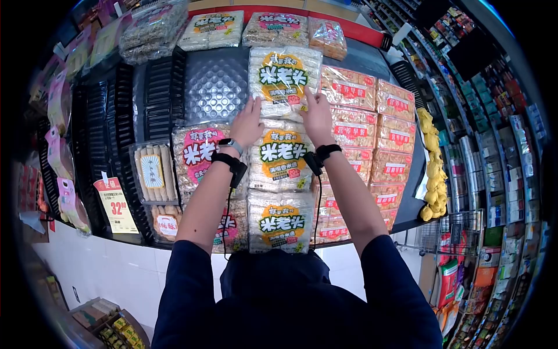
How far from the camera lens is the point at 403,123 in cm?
58.2

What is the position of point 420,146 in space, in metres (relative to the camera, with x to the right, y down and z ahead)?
(0.723, -0.189, 0.729)

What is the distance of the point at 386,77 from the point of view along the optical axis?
0.56m

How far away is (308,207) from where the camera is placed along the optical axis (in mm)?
593

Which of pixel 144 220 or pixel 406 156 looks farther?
pixel 406 156

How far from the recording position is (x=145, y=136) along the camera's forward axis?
506 millimetres

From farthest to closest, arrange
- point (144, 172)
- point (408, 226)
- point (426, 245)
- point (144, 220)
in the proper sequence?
point (426, 245) > point (408, 226) > point (144, 220) > point (144, 172)

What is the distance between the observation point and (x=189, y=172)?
1.559 ft

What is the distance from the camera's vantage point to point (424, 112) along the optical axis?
760 mm

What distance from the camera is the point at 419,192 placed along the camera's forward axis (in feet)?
2.63

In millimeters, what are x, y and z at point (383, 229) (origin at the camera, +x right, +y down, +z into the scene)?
(211, 99, 328)

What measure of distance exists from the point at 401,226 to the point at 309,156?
2.799 ft

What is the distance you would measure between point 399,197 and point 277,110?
0.67m

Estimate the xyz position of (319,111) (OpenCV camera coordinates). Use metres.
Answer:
(0.097, -0.193, 0.455)

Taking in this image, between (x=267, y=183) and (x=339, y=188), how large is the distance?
0.27 m

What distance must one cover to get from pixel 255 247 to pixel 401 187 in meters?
0.68

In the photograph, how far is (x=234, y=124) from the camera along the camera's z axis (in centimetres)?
45.9

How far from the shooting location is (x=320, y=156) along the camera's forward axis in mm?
454

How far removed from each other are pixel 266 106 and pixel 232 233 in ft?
1.39

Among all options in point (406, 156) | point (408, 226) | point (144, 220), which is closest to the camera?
point (144, 220)

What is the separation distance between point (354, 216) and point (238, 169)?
290 mm

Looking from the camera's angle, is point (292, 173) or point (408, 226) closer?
point (292, 173)
